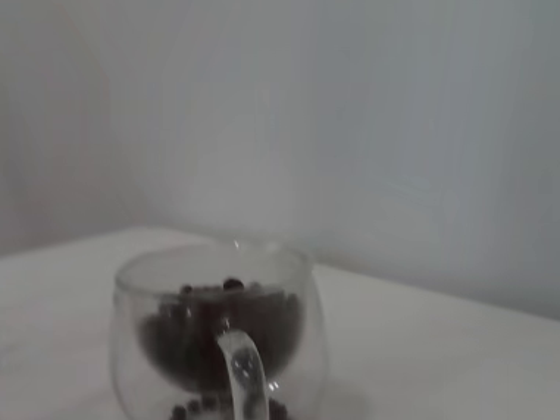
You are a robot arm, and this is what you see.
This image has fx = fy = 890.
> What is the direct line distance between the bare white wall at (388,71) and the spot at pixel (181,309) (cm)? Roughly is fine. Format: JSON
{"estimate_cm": 27}
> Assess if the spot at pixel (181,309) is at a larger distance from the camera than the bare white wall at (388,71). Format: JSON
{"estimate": false}
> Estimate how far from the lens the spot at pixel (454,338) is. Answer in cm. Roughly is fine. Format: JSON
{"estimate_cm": 50}
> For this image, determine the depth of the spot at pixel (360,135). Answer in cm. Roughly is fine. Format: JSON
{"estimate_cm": 60}
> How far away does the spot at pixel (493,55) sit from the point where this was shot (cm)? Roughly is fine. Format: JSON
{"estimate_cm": 52}
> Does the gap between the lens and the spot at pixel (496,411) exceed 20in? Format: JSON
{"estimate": false}
